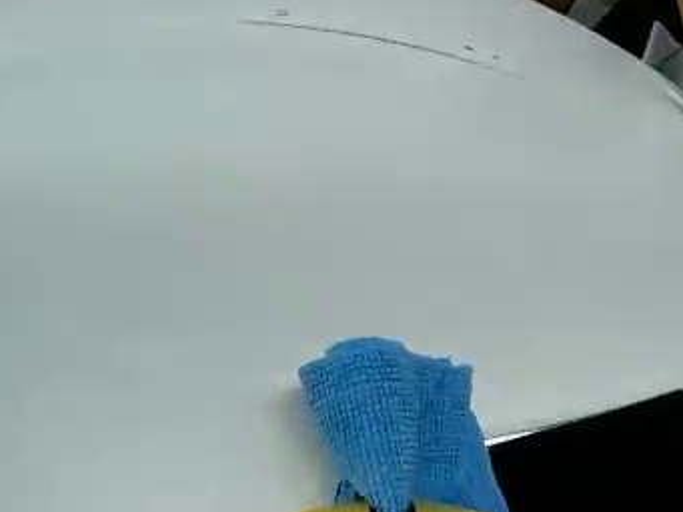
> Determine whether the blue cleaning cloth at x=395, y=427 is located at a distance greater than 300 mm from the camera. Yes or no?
no
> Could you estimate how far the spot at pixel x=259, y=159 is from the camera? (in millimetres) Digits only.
218
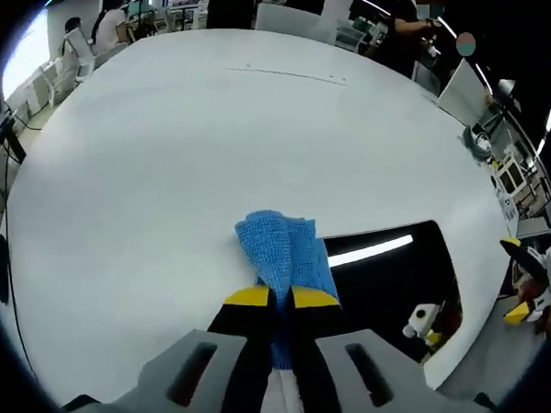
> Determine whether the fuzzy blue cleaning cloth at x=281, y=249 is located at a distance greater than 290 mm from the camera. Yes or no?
no
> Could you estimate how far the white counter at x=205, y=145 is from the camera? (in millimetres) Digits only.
191
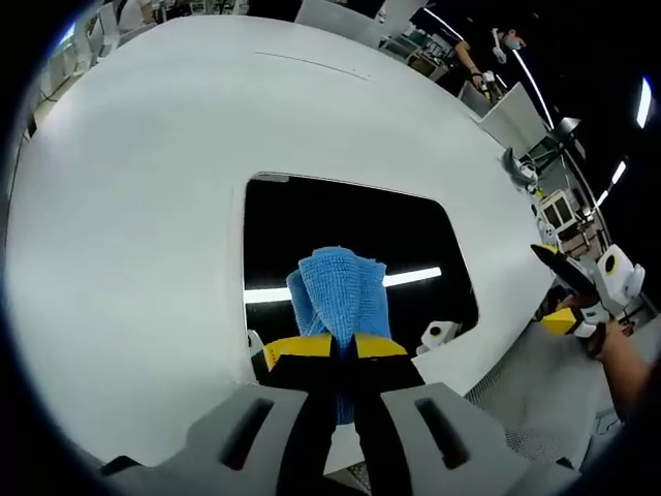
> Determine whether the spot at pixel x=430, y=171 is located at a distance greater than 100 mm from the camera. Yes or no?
yes
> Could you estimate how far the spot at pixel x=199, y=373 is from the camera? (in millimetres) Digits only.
93
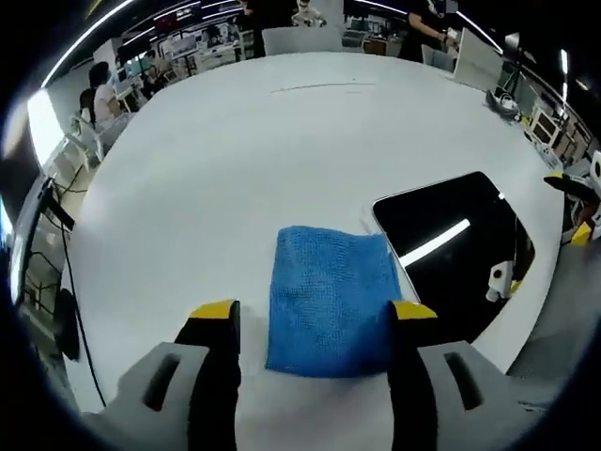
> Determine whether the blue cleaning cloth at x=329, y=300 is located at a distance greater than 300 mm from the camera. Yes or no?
no
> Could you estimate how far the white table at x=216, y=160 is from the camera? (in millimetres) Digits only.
231
